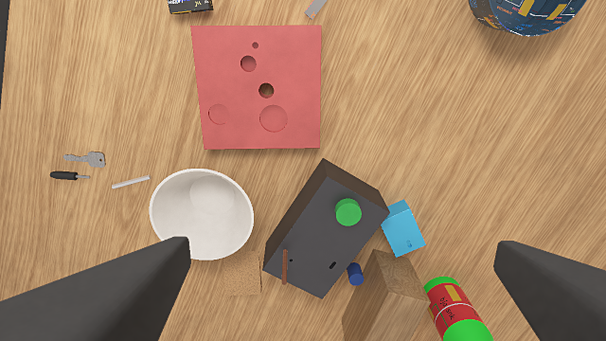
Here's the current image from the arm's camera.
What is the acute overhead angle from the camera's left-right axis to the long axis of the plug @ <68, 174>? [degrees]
5°

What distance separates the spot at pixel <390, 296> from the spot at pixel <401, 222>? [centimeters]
9.7 cm

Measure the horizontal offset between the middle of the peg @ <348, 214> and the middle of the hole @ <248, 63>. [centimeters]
20.1 cm

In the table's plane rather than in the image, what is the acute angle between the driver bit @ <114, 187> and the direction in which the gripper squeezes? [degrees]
16°

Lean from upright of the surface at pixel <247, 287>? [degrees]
75°

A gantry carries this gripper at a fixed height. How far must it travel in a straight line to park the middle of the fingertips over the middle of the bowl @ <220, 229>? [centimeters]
19.6 cm

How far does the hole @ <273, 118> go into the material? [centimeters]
0.5 cm

